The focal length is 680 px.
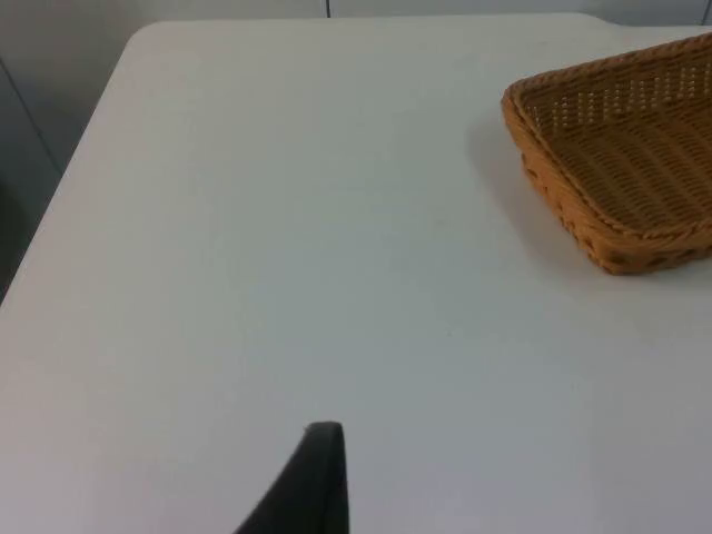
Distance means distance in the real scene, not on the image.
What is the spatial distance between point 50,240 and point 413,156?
31.8 centimetres

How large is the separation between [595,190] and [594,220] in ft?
0.35

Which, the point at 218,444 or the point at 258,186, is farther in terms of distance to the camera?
the point at 258,186

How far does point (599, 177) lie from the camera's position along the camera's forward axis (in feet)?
1.88

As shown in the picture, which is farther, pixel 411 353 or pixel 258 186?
pixel 258 186

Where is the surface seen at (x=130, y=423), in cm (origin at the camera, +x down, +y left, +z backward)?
(9.5, 15.1, -45.2)

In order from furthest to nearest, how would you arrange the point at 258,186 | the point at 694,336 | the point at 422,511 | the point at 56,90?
the point at 56,90
the point at 258,186
the point at 694,336
the point at 422,511

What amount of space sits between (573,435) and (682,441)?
6.5 cm

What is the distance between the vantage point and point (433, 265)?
0.53m

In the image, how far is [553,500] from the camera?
15.95 inches

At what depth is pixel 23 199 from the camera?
105.0 centimetres

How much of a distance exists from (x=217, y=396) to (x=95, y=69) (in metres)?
0.59

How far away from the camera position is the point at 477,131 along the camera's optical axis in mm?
636

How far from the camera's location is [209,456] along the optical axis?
0.43m

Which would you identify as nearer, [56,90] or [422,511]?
[422,511]

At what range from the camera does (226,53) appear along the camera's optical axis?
2.455ft

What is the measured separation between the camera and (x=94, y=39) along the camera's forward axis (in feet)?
2.76

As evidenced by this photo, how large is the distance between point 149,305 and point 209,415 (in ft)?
0.37

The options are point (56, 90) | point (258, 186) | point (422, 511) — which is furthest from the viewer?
point (56, 90)

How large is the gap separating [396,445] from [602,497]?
12.5 cm

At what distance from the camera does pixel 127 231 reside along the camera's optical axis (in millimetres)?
572

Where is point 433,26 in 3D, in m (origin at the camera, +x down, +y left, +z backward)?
(-0.281, -0.081, -0.763)

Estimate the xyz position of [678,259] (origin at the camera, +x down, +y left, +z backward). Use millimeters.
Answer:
(-14, -232, -503)
